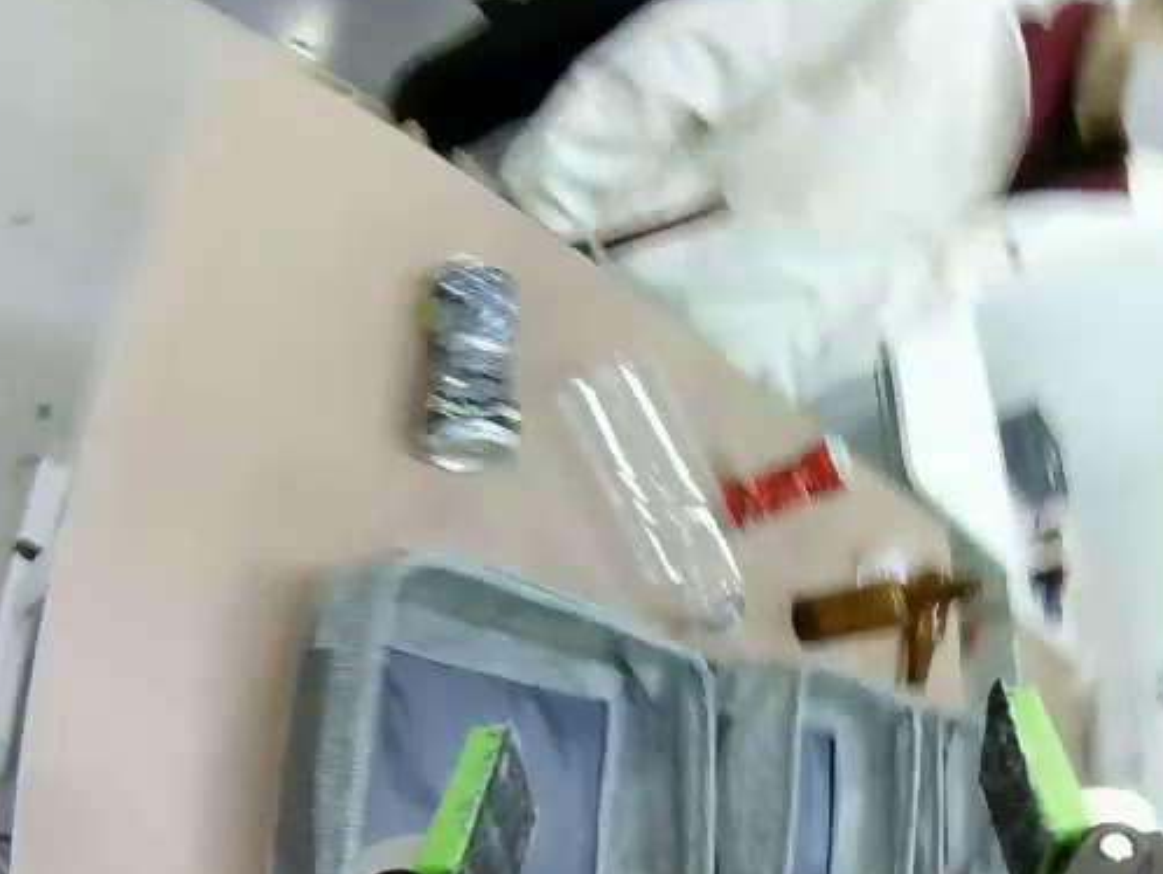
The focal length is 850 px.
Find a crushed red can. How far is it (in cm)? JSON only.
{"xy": [820, 473], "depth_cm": 72.1}
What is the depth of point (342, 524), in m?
0.477
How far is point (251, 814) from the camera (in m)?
0.385
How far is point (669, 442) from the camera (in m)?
0.729
